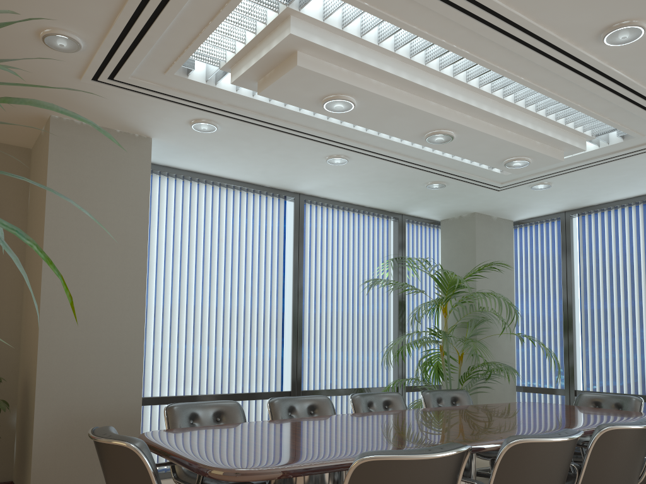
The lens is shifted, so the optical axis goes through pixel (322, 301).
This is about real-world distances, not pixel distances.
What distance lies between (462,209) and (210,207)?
3198 mm

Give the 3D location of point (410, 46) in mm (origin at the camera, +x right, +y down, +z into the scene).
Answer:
(536, -1560, 3411)

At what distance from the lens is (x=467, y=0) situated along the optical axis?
9.25 feet

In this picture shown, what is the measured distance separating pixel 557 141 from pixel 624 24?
58.9 inches

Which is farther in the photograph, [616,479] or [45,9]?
[616,479]

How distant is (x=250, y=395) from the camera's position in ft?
19.4

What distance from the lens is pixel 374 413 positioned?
176 inches

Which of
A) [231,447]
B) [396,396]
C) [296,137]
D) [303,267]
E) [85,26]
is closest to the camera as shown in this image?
[231,447]

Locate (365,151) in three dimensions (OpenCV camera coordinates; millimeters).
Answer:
(382, -1341, 4985)

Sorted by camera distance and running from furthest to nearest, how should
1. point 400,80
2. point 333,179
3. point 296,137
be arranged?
1. point 333,179
2. point 296,137
3. point 400,80

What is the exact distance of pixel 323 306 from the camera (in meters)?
6.65

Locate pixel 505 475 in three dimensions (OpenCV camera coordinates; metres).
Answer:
(0.88, 0.84, 2.69)

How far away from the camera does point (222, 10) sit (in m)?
2.92

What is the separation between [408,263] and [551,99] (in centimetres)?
357

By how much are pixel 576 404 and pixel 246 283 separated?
359 cm

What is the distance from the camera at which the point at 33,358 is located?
4.30 m

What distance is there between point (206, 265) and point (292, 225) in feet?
3.77

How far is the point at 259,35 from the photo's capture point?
10.4ft

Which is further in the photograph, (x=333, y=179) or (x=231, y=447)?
(x=333, y=179)

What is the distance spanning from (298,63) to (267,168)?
7.99 ft

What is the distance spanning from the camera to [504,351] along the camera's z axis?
7.37m

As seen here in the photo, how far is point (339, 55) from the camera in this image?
319cm

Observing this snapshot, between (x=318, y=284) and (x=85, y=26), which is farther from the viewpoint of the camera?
(x=318, y=284)
